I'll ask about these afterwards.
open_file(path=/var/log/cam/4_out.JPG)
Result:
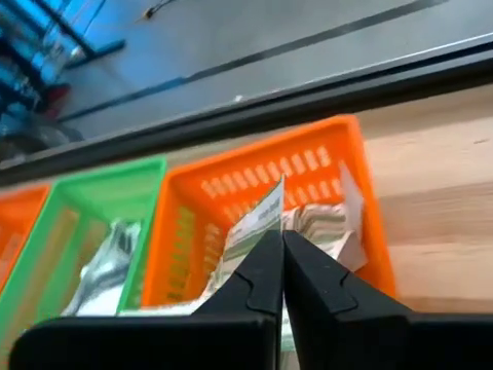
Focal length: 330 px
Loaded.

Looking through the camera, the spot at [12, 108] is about 245 centimetres away.
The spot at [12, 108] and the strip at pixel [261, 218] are 295 centimetres apart.
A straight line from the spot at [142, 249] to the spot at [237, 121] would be 12 centimetres long.
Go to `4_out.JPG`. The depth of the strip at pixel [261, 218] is 13 centimetres.
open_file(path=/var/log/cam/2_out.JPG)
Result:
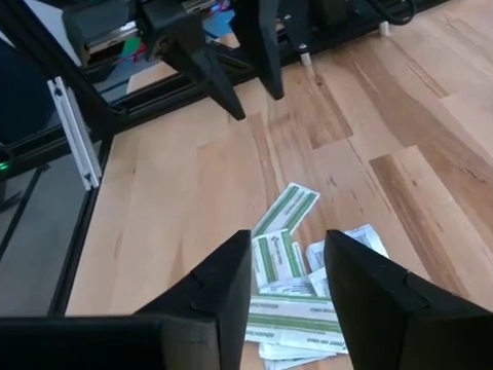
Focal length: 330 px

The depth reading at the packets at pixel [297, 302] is 24 centimetres.
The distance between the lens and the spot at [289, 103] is 40 centimetres.
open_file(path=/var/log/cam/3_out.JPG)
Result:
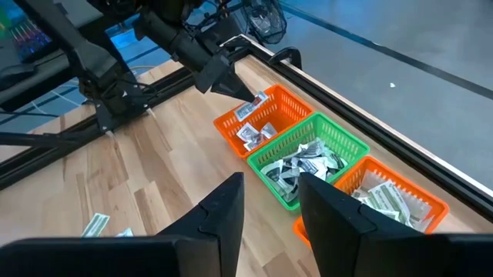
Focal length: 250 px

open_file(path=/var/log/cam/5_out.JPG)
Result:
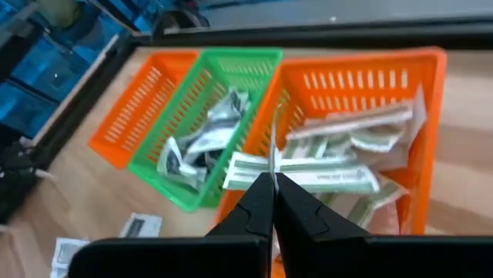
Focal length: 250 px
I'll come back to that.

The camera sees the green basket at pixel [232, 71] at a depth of 27 centimetres.
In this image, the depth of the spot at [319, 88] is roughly 20 centimetres.
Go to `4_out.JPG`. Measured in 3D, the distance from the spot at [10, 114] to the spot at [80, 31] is 99 centimetres.
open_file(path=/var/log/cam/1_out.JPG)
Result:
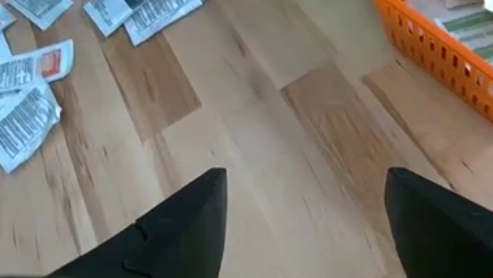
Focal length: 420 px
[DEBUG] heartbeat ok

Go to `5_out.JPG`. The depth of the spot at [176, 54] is 31 centimetres.
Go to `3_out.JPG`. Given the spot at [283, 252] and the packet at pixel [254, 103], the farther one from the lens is the packet at pixel [254, 103].
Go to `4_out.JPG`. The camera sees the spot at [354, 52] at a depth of 137 centimetres.
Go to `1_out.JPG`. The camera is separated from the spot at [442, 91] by 23 centimetres.
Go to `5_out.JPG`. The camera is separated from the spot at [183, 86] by 27 centimetres.
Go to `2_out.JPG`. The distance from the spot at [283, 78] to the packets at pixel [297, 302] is 31 centimetres.
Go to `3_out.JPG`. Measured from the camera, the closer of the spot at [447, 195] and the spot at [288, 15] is the spot at [447, 195].
